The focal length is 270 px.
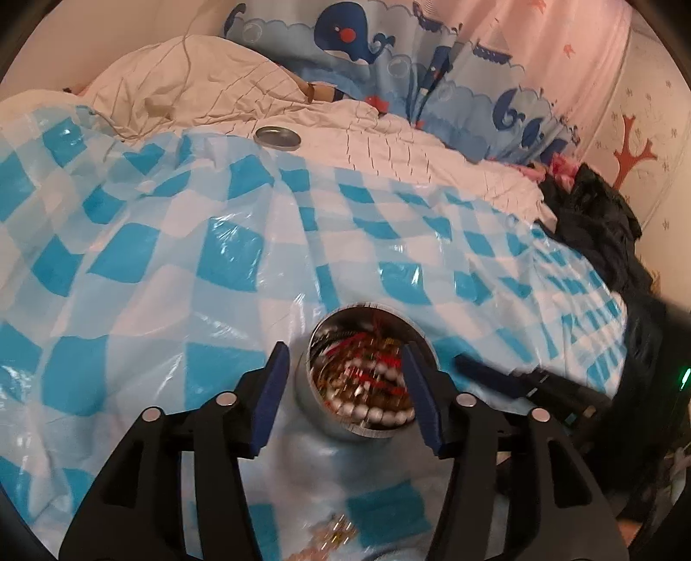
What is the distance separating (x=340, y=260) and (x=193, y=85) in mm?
614

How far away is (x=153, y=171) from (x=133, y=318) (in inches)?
10.57

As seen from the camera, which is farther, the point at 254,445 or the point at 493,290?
the point at 493,290

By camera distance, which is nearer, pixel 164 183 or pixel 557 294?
pixel 164 183

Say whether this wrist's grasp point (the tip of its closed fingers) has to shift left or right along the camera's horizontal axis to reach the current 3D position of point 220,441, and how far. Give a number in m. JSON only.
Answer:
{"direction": "left", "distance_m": 0.033}

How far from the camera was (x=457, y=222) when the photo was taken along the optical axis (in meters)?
0.435

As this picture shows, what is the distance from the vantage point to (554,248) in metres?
0.611

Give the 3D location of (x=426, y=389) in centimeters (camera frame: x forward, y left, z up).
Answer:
(8.9, -3.0, -4.0)

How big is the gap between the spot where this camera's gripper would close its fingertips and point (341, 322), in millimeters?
67

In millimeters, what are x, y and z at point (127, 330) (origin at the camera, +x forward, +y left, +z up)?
(119, 130, -30)

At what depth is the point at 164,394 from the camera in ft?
0.416

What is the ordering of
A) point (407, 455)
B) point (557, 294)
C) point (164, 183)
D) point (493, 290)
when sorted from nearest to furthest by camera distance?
point (407, 455)
point (164, 183)
point (493, 290)
point (557, 294)

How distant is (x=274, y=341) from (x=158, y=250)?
0.119m

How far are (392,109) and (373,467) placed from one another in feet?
3.236

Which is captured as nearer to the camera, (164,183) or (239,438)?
(239,438)

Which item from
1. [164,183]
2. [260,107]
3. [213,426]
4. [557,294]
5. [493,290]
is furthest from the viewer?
[260,107]

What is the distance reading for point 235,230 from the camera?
20.9 centimetres

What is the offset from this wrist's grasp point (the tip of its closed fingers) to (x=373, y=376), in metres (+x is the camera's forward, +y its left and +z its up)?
(0.051, -0.022, -0.033)

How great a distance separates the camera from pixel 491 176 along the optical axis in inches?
28.91

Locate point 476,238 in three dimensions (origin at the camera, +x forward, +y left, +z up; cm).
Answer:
(43.6, -24.0, 7.7)

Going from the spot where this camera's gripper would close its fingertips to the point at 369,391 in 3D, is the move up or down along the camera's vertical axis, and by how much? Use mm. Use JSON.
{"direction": "down", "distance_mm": 41}

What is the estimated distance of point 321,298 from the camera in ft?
0.775

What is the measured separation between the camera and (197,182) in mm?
234

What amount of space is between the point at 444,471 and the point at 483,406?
14.2cm

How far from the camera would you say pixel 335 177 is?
1.434 ft

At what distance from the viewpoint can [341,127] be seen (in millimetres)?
621

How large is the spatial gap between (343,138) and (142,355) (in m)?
0.619
